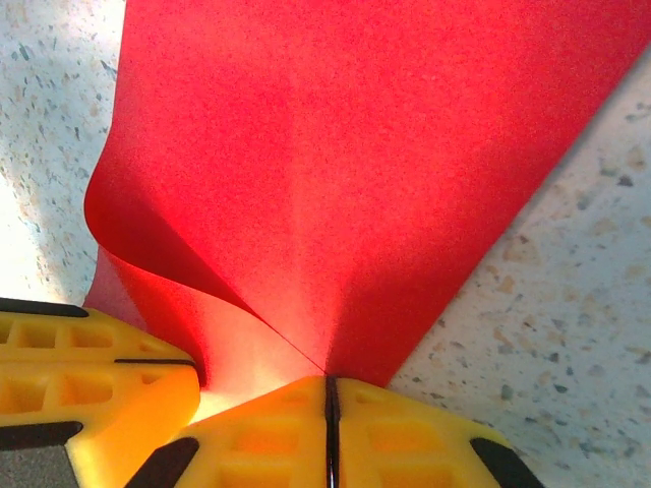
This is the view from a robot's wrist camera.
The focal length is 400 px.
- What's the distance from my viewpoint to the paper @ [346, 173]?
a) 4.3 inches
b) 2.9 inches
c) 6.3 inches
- b
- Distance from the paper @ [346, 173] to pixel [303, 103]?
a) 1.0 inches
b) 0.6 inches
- b
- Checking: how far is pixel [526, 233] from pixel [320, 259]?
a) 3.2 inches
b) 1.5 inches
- b
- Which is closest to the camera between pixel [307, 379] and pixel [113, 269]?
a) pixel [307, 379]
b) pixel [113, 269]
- a
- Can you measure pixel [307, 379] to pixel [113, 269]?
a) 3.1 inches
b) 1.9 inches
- a
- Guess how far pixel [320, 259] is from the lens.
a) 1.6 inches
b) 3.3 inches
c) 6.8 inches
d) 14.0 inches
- b
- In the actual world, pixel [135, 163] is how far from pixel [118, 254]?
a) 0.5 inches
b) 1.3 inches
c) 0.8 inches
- b
